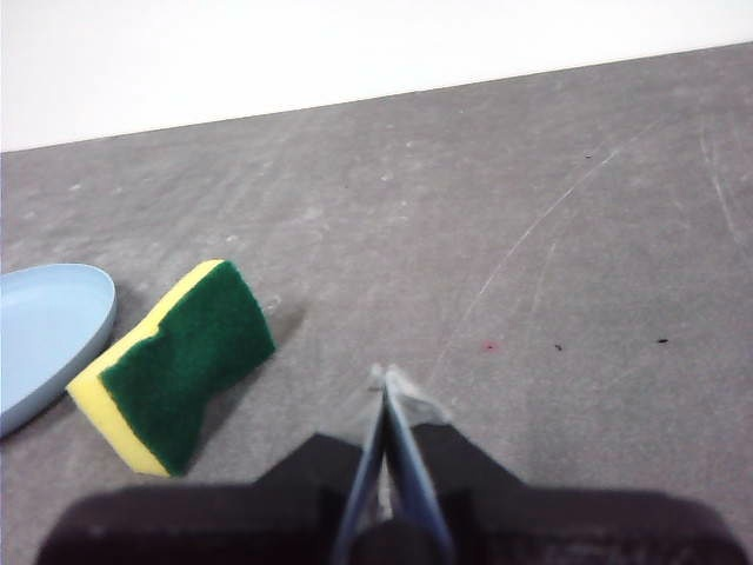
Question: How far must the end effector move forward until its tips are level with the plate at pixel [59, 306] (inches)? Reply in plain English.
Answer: Counting only the direction the gripper points, the plate at pixel [59, 306] is ahead of the jaw tips by 10.6 inches.

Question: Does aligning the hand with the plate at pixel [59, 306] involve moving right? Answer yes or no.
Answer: No

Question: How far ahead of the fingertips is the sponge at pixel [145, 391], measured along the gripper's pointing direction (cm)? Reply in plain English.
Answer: The sponge at pixel [145, 391] lies ahead of the gripper tips, along the gripper axis, by 10.3 centimetres.

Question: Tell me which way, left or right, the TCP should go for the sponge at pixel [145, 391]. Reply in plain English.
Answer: To line up with the sponge at pixel [145, 391], the gripper must shift left.

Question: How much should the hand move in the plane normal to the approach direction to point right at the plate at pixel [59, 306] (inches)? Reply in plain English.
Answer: To line the gripper up with the plate at pixel [59, 306] in its own frame, it should move 10.1 inches to the left and 3.9 inches down.

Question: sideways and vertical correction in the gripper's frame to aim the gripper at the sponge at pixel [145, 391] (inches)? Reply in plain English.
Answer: Aligning the claw with the sponge at pixel [145, 391] in the end effector's frame takes 4.5 inches to the left and 2.7 inches down.

